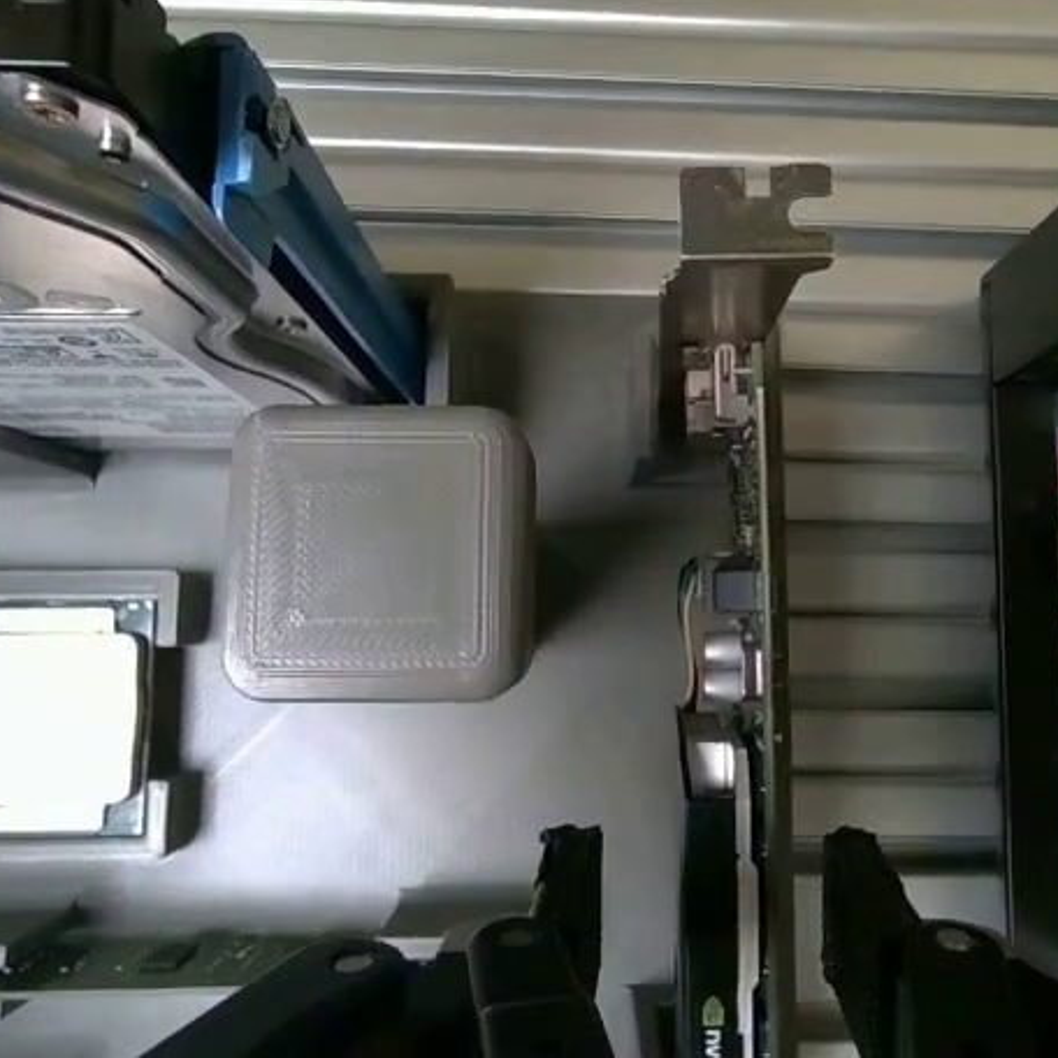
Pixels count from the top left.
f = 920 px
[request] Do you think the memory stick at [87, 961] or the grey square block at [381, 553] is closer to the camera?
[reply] the grey square block
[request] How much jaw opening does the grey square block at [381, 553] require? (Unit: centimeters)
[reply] 2.9 cm
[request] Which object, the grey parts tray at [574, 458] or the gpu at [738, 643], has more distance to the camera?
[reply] the grey parts tray
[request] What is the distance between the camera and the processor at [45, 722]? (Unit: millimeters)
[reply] 202 mm
